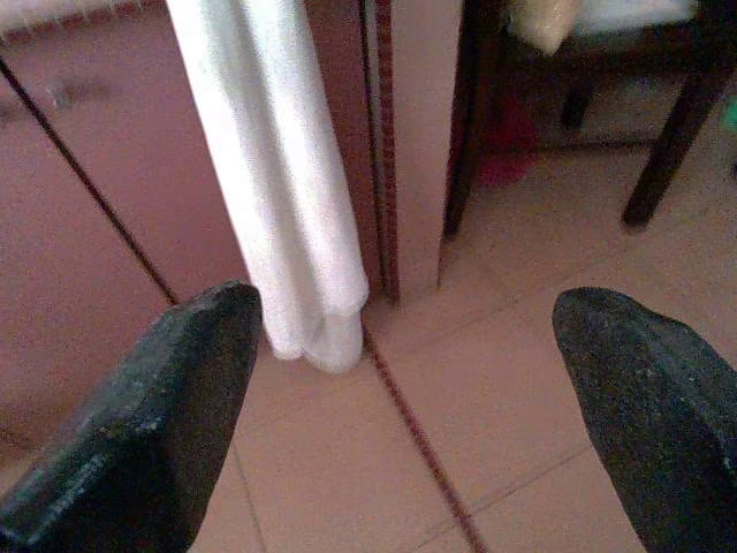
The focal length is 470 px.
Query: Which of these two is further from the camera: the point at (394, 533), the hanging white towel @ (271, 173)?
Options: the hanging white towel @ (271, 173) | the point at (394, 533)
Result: the point at (394, 533)
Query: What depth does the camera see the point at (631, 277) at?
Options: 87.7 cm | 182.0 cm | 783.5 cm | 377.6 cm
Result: 87.7 cm
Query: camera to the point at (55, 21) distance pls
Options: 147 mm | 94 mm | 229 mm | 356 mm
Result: 356 mm
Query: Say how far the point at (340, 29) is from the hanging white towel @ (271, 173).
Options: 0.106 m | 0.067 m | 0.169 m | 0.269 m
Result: 0.169 m
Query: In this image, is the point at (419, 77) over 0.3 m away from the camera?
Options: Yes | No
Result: Yes
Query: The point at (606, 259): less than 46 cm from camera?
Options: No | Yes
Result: No
